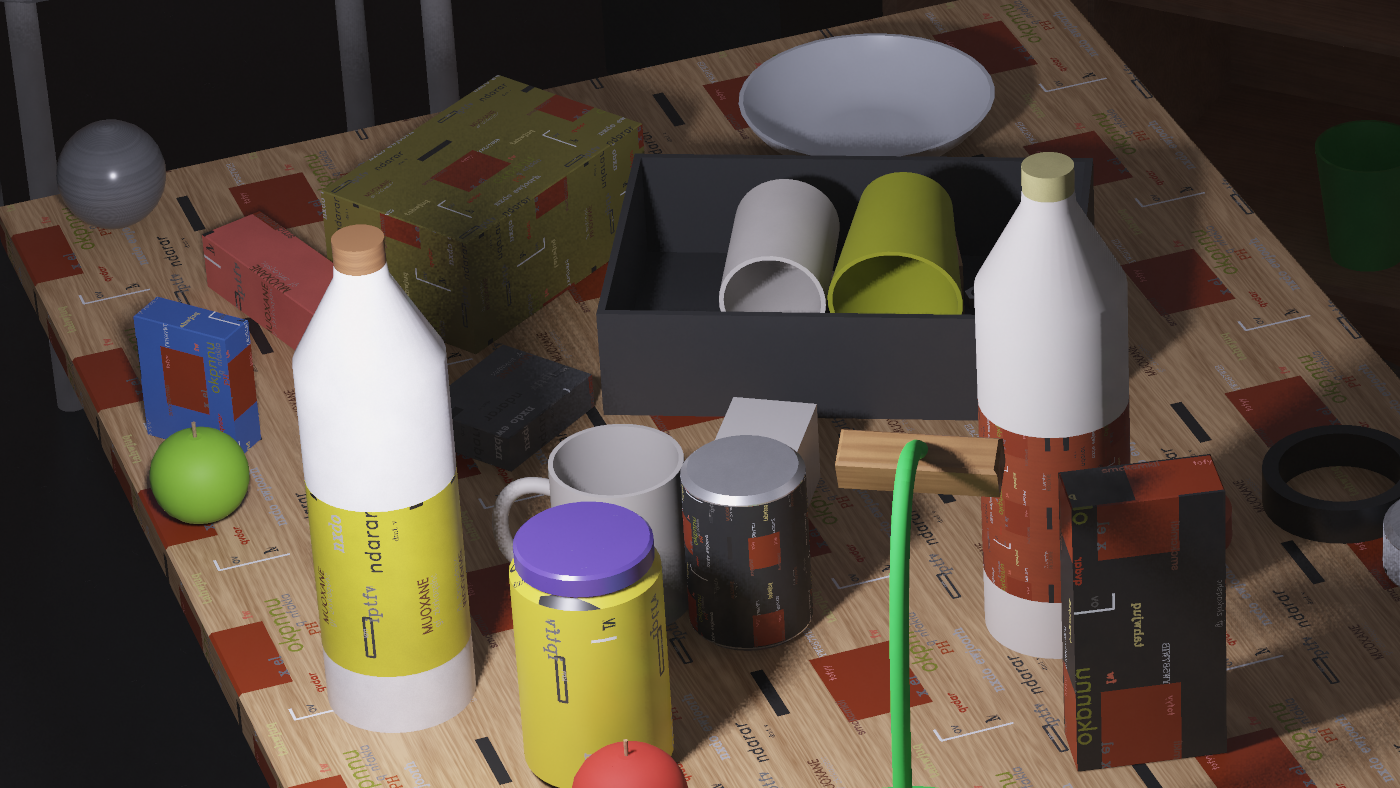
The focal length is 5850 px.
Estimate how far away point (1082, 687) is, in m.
3.321
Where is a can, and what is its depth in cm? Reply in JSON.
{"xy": [747, 542], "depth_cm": 342.7}
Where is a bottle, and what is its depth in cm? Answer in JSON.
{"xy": [383, 499], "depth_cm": 333.4}
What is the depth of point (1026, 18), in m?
4.112
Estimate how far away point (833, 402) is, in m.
3.678
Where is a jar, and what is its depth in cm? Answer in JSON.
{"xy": [588, 636], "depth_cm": 329.3}
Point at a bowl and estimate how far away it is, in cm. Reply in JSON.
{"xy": [867, 97], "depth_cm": 401.7}
